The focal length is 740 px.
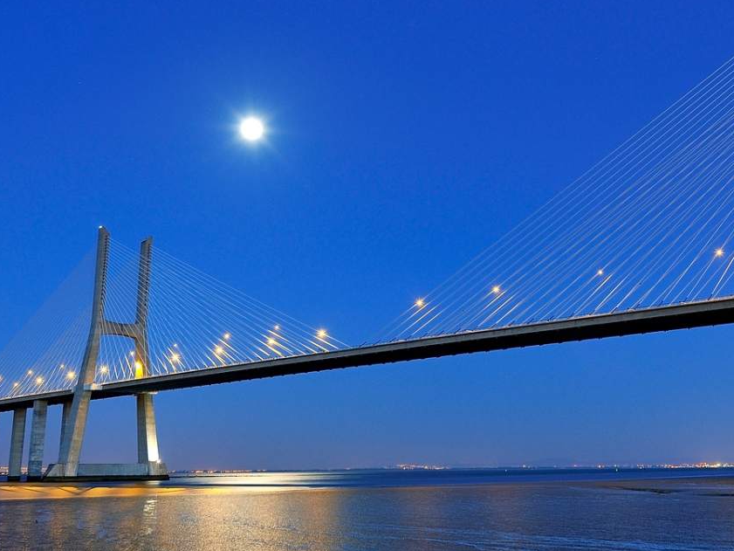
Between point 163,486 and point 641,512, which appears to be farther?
point 163,486

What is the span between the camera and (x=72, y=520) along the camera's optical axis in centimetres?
2444

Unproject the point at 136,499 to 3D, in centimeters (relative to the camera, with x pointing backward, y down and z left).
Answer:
(-3964, 1161, 1148)

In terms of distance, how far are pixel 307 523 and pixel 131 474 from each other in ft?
200

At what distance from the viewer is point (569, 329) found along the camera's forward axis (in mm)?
44320

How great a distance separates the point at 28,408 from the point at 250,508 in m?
64.5

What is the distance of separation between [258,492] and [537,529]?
35.2m

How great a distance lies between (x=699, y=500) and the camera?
1079 inches

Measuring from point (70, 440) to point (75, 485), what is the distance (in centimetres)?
543

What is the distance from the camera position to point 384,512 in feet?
88.0

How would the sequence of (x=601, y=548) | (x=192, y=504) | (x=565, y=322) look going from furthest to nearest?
(x=565, y=322)
(x=192, y=504)
(x=601, y=548)

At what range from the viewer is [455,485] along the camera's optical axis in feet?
211

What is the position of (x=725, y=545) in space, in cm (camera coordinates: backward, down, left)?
(-1275, 508, -674)

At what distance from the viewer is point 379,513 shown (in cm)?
2631

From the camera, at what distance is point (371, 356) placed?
173 ft

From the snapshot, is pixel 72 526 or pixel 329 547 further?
pixel 72 526

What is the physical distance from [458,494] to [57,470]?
158 ft

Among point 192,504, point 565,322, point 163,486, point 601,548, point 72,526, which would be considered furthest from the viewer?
point 163,486

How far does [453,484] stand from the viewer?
6801 cm

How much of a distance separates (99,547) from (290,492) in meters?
35.6

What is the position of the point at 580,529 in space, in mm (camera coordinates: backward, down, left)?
(-17358, 6312, -5315)

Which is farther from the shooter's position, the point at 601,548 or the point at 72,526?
the point at 72,526

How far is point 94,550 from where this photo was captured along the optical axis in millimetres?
15376
